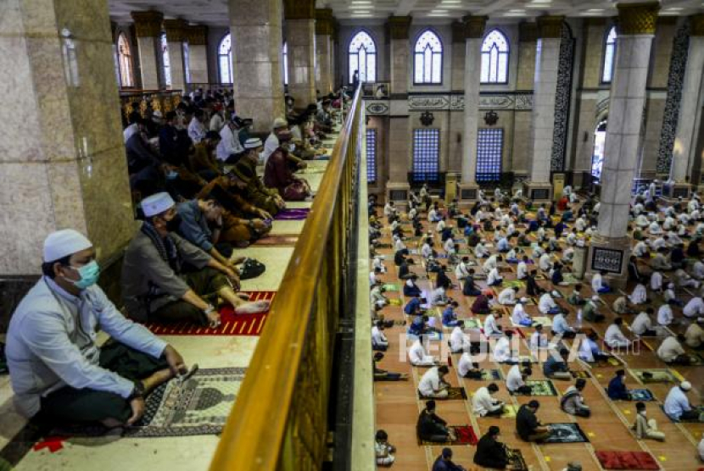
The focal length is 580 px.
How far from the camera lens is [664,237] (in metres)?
15.2

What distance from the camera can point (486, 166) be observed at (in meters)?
21.8

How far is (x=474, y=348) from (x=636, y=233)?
7981 mm

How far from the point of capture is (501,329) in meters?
10.3

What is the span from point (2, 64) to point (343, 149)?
172 centimetres

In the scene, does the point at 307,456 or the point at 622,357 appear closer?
the point at 307,456

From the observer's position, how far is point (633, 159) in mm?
11461

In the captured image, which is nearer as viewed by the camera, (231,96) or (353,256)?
(353,256)

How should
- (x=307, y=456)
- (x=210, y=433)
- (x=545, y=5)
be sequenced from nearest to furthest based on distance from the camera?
(x=307, y=456), (x=210, y=433), (x=545, y=5)

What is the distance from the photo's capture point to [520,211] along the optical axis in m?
18.1

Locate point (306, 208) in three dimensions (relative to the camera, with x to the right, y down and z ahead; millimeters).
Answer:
(-466, -274, 5945)

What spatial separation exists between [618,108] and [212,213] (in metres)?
9.57

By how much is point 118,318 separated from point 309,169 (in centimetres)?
576

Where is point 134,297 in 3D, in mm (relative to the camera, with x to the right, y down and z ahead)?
(-1176, 337, 3133)

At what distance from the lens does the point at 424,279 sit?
12.8 meters

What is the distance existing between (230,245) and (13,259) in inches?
66.8

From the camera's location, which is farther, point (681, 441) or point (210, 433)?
point (681, 441)

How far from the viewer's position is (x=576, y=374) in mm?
8922

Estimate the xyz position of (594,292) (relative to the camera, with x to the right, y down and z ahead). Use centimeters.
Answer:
(507, 120, 1212)

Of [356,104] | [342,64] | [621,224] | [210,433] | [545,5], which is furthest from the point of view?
[342,64]

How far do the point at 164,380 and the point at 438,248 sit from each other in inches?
504

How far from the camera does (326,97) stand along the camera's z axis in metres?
14.5

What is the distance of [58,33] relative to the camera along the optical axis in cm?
283
